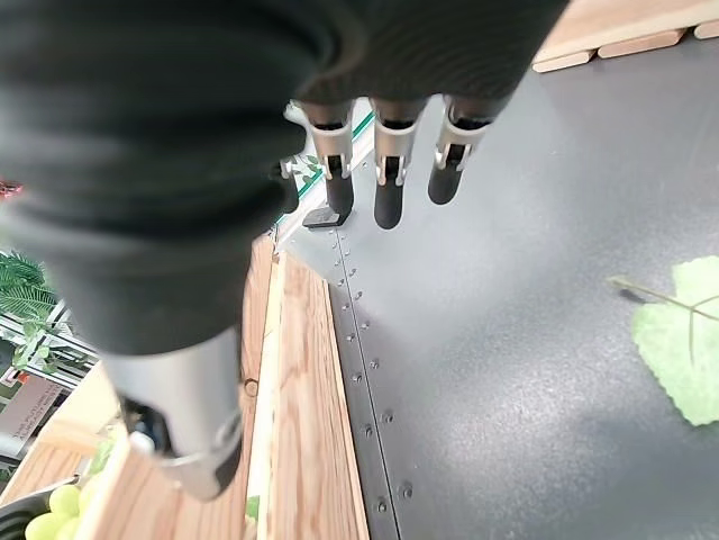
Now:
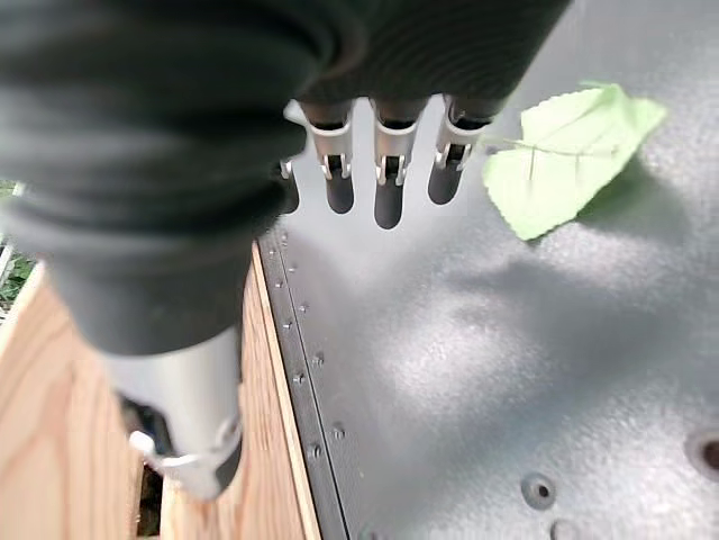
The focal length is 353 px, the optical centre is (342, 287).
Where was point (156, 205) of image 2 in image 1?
on the gripper
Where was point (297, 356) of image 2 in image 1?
[377, 475]
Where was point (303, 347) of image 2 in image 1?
[385, 467]
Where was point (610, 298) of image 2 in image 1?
out of view
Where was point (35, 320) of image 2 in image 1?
hidden
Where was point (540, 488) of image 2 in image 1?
out of view
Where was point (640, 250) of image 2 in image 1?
out of view
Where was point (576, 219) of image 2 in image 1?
out of view
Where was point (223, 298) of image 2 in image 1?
on the gripper
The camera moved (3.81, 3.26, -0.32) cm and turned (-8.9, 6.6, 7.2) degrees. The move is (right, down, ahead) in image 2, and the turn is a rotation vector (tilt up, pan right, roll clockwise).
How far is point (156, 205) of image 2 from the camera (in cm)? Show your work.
In image 1: it moves with the camera, so can't triangulate
Depth by eye: about 4.6 cm
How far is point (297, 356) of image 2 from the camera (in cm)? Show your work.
In image 1: (377, 475)
Lens distortion: small
Without the rotation = (377, 475) rotated by (8.9, -6.6, -7.2) degrees = (354, 406)
Disparity in x = 354 - 297 = 57 px
Pixels from centre = 354 - 342 = 12 px
Depth = (focal length * move right - pixels from centre * move ahead) / disparity = (353 * 3.81 - 12 * (-0.32)) / 57 = (1344.93 - (-3.84)) / 57 = 1348.77 / 57 = 23.7 cm
